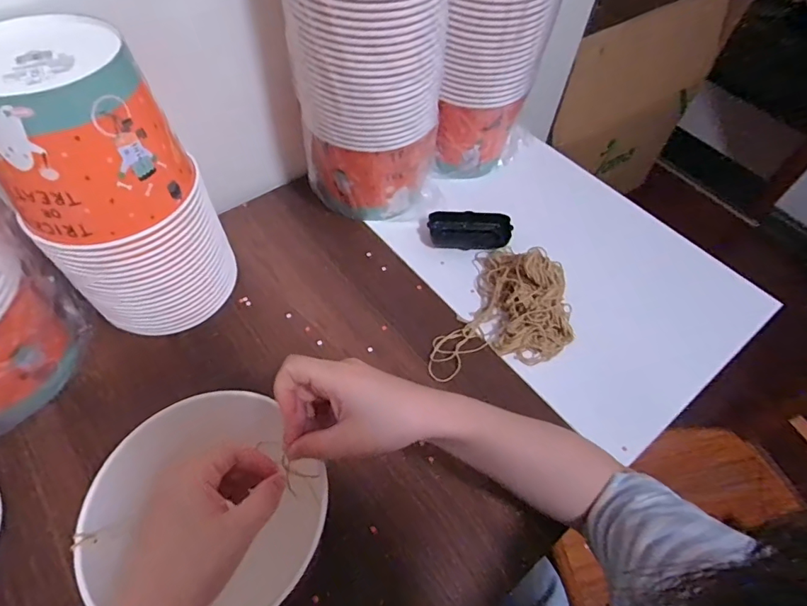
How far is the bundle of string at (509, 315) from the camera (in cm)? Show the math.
Edge pixels: (434, 339), (574, 338)
Physical size ≈ 16.3 cm
Apparent size = sqrt((574 - 434)^2 + (339 - 338)^2) = 140 px
Focal length ≈ 470 px
Depth = focal length * physical size / apparent size = 470 * 16.3 / 140 = 54.7 cm
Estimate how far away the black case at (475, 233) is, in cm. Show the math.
Edge pixels: (428, 229), (513, 229)
Physical size ≈ 11.5 cm
Apparent size = 513 - 428 = 85 px
Depth = focal length * physical size / apparent size = 470 * 11.5 / 85 = 63.6 cm
